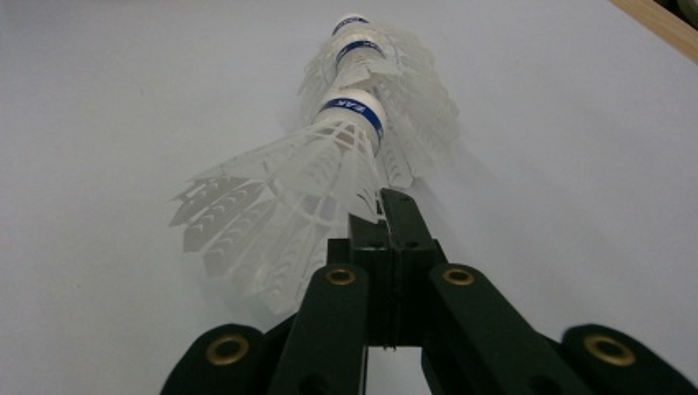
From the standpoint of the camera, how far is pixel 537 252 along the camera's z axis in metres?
0.165

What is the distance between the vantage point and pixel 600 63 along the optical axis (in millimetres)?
243

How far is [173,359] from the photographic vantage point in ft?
0.417

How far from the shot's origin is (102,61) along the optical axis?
19.1 cm

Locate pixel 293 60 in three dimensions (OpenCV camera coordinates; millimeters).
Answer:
(-32, -80, 209)

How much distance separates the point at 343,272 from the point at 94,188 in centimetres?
13.9

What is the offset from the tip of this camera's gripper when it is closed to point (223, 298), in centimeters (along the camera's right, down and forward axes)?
(-5.8, 3.3, 2.7)

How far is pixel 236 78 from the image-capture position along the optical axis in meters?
0.196

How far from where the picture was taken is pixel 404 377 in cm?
13.3

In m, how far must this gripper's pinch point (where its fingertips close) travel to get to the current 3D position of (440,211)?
0.067

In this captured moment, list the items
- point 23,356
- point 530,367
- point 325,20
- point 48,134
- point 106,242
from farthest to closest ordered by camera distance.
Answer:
point 325,20, point 48,134, point 106,242, point 23,356, point 530,367

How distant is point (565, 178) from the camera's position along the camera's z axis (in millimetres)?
189

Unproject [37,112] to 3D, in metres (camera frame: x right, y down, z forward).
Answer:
(-0.149, -0.040, 0.169)

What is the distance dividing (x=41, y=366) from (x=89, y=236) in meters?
0.048

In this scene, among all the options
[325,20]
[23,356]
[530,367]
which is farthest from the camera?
[325,20]

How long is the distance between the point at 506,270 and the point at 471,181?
4.7cm

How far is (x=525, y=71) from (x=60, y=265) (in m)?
0.266

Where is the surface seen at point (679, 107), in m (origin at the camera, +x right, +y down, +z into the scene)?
(0.213, -0.058, 0.229)

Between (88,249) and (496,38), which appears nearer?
(88,249)

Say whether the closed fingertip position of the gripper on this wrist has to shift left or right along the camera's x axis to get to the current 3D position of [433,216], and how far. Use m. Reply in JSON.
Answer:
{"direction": "right", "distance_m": 0.031}

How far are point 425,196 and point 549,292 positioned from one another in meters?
0.068

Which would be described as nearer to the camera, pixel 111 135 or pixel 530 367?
pixel 530 367

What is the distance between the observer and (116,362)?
124 millimetres

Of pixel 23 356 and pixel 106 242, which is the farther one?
pixel 106 242

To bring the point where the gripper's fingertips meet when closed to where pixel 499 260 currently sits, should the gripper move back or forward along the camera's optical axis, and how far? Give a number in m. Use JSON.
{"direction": "forward", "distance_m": 0.049}

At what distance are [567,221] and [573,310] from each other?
45mm

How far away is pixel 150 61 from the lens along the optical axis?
194 millimetres
